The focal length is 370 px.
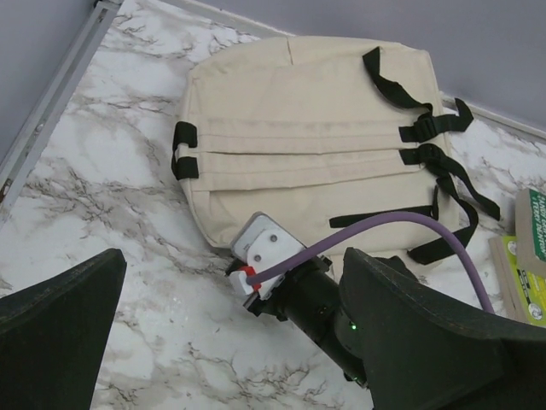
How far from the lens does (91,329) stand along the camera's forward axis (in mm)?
113

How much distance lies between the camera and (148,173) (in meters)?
0.48

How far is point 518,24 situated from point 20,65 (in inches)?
27.12

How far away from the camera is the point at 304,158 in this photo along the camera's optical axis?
0.50 metres

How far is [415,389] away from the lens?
8.8 cm

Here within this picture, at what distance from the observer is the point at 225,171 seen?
46.2 cm

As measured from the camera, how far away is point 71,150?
459 millimetres

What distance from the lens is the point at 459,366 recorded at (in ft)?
0.23

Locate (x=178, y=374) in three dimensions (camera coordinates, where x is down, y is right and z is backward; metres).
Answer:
(0.190, -0.106, -0.404)

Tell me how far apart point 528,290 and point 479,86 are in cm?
35.4

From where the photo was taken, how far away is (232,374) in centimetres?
41.9

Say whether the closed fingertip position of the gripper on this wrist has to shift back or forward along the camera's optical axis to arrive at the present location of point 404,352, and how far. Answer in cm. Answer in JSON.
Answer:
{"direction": "back", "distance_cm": 5.5}

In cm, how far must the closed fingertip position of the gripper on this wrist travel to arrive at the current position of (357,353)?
19.1

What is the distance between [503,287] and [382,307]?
555 millimetres

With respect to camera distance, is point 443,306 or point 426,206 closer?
point 443,306

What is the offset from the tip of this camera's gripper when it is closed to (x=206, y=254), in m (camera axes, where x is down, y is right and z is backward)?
(0.041, -0.069, -0.313)

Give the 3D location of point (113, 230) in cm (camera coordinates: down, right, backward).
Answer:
(3.1, -19.6, -43.9)

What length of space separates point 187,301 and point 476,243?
44.5 cm

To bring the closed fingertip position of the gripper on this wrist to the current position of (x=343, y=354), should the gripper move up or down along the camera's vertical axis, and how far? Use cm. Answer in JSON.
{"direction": "down", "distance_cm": 10.4}

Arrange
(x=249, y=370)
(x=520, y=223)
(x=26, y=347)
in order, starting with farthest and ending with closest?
1. (x=520, y=223)
2. (x=249, y=370)
3. (x=26, y=347)

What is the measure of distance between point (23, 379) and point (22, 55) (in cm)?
50.3

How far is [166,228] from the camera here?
458 mm

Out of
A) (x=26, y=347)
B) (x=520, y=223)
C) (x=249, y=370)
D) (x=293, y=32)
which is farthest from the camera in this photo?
(x=293, y=32)

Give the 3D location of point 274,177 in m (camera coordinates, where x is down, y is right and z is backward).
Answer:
(-0.036, 0.001, -0.484)

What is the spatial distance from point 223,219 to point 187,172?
0.07 m

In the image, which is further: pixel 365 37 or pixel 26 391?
pixel 365 37
